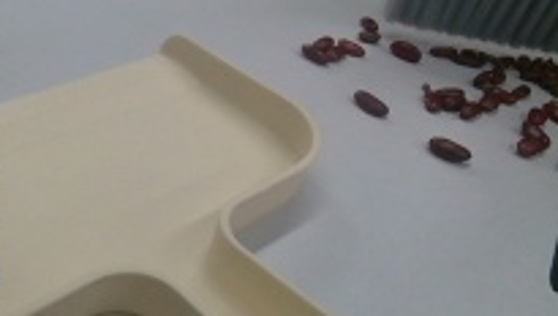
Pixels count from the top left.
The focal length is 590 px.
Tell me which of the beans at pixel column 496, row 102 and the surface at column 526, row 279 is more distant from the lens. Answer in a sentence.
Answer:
Between the beans at pixel column 496, row 102 and the surface at column 526, row 279, the more distant from the lens is the beans at pixel column 496, row 102.
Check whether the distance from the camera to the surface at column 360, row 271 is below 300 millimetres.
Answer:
yep
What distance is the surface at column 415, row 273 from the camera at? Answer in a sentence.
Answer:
The camera is separated from the surface at column 415, row 273 by 196 millimetres.
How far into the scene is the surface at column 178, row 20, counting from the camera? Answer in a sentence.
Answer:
The range from the camera to the surface at column 178, row 20 is 309 millimetres.
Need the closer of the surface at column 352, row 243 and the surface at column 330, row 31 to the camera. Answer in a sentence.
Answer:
Checking the surface at column 352, row 243 against the surface at column 330, row 31, the one with less depth is the surface at column 352, row 243.
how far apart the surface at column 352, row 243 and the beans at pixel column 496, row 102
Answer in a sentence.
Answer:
The vector from the surface at column 352, row 243 to the beans at pixel column 496, row 102 has a length of 144 millimetres.
